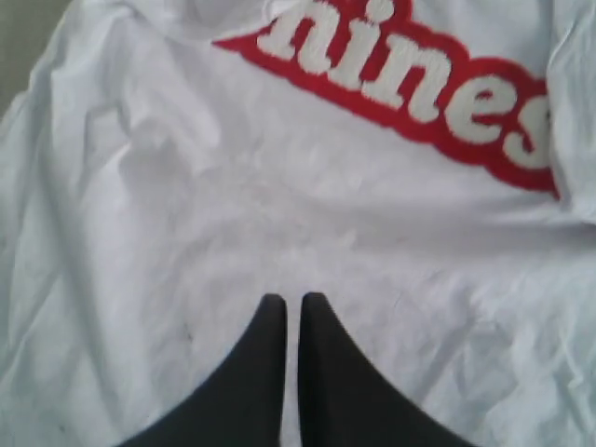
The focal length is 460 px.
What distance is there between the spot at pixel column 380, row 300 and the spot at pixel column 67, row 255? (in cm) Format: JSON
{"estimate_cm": 20.7}
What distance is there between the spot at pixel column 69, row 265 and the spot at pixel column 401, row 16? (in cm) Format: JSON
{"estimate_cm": 26.8}
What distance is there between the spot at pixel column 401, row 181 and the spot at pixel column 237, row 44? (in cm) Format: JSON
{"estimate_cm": 13.8}
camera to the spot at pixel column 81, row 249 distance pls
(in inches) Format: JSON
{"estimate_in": 12.1}
